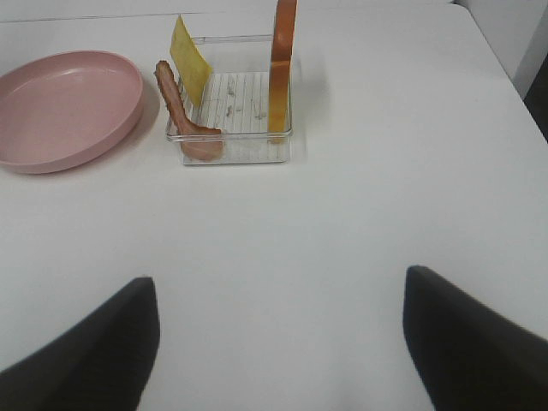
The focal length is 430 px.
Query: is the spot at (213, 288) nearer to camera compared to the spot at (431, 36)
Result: Yep
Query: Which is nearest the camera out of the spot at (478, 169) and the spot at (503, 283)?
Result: spot at (503, 283)
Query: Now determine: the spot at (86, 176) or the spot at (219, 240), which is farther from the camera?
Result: spot at (86, 176)
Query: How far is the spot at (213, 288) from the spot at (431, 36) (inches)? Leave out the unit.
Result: 19
